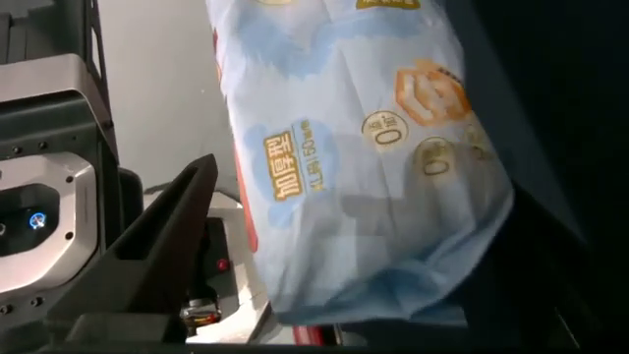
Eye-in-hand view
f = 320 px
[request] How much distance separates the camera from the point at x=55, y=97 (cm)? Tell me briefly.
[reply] From the viewpoint of this photo, the point at x=55, y=97 is 33.6 cm away.
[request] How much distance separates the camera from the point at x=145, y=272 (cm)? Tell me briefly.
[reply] From the viewpoint of this photo, the point at x=145, y=272 is 7.4 cm away.
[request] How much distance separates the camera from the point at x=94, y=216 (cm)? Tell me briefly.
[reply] From the viewpoint of this photo, the point at x=94, y=216 is 31.3 cm away.
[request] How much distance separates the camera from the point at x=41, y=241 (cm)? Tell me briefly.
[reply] From the viewpoint of this photo, the point at x=41, y=241 is 29.2 cm away.
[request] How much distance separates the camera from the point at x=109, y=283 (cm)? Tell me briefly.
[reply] From the viewpoint of this photo, the point at x=109, y=283 is 7.1 cm away.
